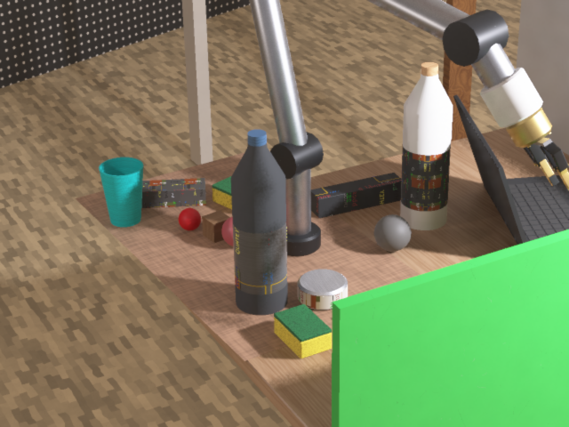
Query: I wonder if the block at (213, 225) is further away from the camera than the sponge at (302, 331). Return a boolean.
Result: true
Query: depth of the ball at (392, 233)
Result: roughly 2.18 metres
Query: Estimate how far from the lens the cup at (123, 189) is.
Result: roughly 2.27 metres
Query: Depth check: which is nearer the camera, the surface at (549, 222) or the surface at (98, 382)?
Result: the surface at (549, 222)
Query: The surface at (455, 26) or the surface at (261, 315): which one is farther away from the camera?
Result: the surface at (261, 315)
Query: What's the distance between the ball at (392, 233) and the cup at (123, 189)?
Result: roughly 0.51 metres
